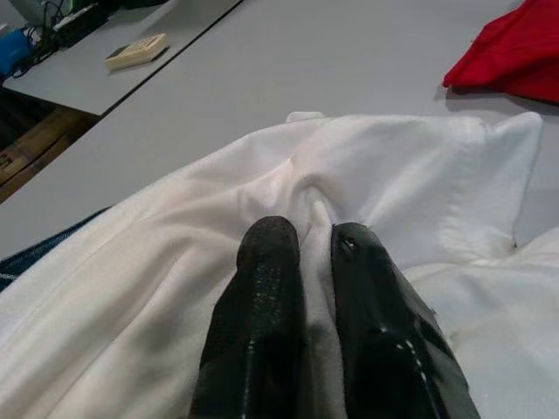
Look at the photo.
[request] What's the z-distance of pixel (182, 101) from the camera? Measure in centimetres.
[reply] Approx. 39.6cm.
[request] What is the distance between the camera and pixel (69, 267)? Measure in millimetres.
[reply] Approx. 91mm.
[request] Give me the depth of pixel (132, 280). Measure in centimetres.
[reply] Approx. 8.1cm.
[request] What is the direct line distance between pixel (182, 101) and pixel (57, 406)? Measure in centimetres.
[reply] Approx. 37.0cm.
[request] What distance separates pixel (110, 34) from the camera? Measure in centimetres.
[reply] Approx. 79.6cm.
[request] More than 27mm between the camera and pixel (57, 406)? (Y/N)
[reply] Y.
